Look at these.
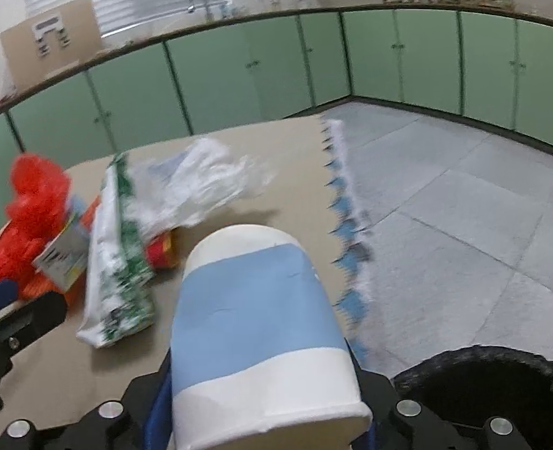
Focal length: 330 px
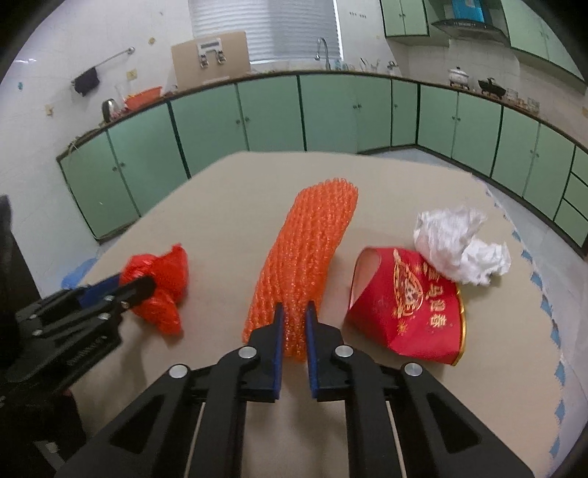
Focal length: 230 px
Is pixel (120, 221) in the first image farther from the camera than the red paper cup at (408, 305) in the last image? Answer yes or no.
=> Yes.
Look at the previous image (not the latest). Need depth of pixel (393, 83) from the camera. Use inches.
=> 82.7 inches.
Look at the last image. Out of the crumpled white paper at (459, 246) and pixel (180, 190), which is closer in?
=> The crumpled white paper at (459, 246).
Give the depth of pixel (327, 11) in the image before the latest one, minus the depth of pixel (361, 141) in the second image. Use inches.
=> 11.1 inches.
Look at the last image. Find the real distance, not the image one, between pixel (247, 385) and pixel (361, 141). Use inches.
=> 79.8 inches.
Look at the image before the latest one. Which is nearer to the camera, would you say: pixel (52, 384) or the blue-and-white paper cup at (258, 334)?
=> The blue-and-white paper cup at (258, 334).
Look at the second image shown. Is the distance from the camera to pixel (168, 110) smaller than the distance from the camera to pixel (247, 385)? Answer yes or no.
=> No.
